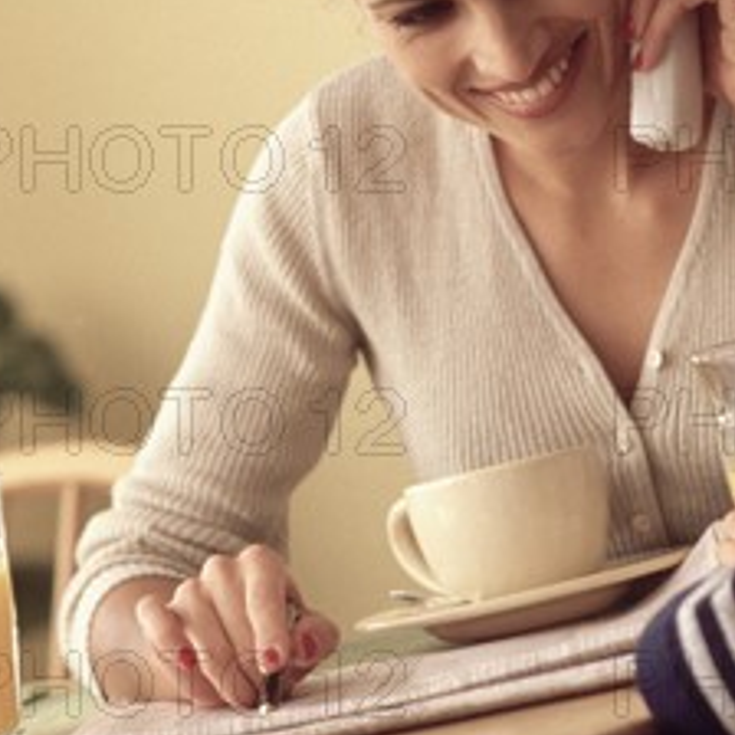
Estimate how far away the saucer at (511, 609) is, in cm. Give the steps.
Endpoints: (358, 628), (675, 571)
Real size ≈ 13.9 cm
Size in pixels = √((675 - 358)² + (628 - 571)²) = 322 px
Focal length ≈ 4580 px
Distance = focal length × real size / size in pixels = 4580 × 13.9 / 322 = 197.7 cm
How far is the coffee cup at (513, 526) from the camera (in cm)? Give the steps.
Endpoints: (392, 552), (609, 503)
Real size ≈ 9.8 cm
Size in pixels = √((609 - 392)² + (552 - 503)²) = 222 px
Distance = focal length × real size / size in pixels = 4580 × 9.8 / 222 = 202.2 cm
